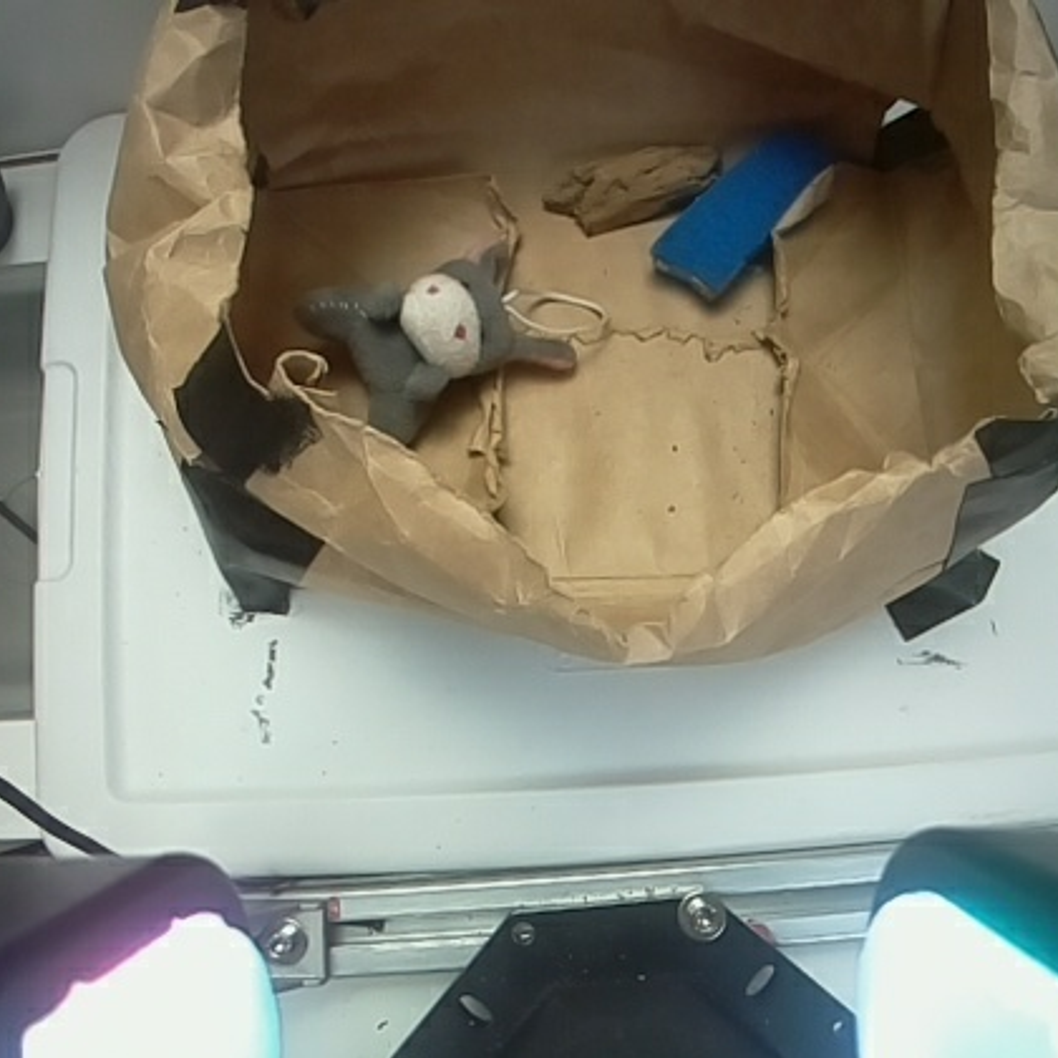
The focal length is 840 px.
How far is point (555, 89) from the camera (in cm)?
28.5
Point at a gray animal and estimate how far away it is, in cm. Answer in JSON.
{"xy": [429, 333], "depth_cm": 25.9}
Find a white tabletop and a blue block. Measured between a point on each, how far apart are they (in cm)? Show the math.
White tabletop: at (598, 734), depth ≈ 28.8 cm
Blue block: at (744, 210), depth ≈ 28.3 cm
Difference in the image plane ≈ 18.9 cm
Depth difference = 28.8 - 28.3 = 0.5 cm
Total distance = √(difference in the image plane² + depth difference²) = √(18.9² + 0.5²) = 18.9 cm
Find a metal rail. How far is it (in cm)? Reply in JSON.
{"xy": [497, 905], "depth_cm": 28.0}
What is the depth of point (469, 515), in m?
0.171
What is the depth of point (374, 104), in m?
0.282
